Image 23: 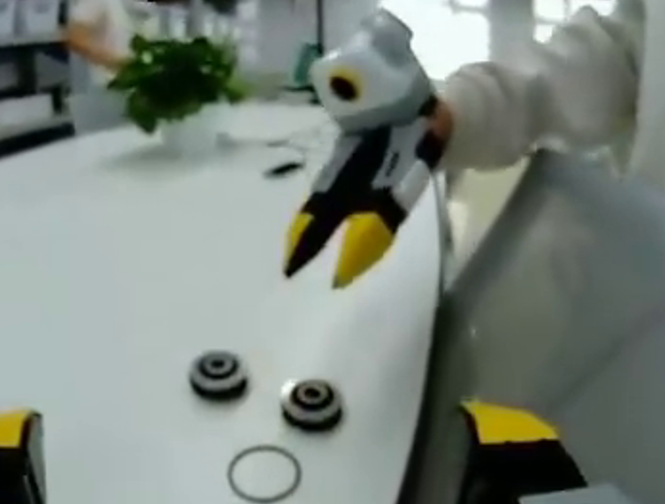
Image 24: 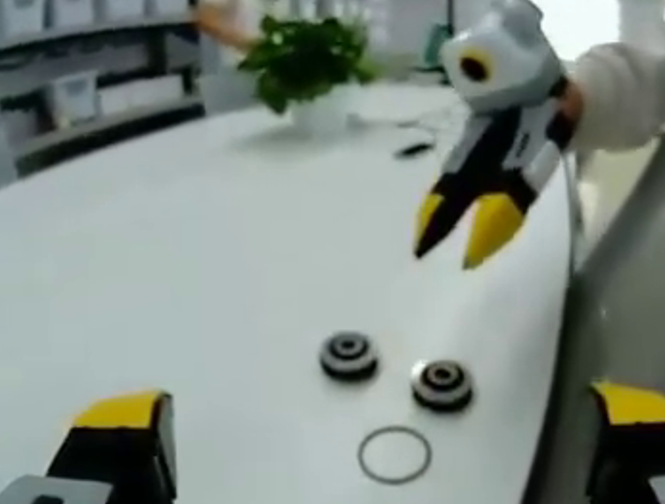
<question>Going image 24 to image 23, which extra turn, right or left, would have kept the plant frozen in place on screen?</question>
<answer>left</answer>
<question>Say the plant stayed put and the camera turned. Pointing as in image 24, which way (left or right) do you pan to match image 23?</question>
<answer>right</answer>
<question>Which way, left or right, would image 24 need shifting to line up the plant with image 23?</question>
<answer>left</answer>
